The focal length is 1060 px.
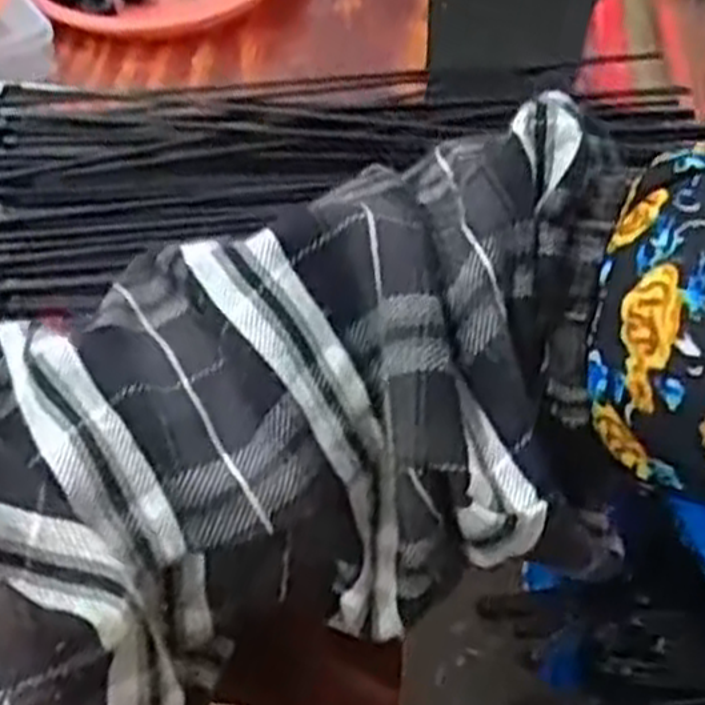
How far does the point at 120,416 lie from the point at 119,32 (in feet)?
1.150

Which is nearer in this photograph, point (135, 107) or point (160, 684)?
point (160, 684)

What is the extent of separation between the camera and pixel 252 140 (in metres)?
0.438

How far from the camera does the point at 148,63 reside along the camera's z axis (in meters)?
0.521

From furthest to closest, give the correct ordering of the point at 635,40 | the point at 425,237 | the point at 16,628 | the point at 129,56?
the point at 635,40, the point at 129,56, the point at 425,237, the point at 16,628

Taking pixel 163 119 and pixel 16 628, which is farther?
pixel 163 119

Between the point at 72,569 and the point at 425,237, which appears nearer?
the point at 72,569

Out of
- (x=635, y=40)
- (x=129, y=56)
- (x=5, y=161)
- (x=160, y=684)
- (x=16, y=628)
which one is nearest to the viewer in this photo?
(x=16, y=628)

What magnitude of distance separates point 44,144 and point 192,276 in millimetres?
223

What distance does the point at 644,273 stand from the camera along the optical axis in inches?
8.91

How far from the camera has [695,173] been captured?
0.239 meters

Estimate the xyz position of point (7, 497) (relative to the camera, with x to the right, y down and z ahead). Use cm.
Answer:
(-6.7, 2.8, 20.3)

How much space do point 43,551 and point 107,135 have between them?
0.269m

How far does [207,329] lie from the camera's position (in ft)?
0.765

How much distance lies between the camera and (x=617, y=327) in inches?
9.03

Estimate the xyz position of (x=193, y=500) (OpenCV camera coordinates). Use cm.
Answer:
(-3.3, 3.1, 21.8)

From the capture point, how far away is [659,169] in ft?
0.811

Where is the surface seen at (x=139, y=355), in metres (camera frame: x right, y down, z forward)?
(-0.047, 0.001, 0.232)

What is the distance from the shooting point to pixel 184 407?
22.6 cm

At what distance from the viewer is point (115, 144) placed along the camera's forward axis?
43.2 cm

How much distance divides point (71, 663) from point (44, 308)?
231 millimetres

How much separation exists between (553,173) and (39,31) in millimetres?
345

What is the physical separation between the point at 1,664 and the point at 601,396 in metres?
0.135
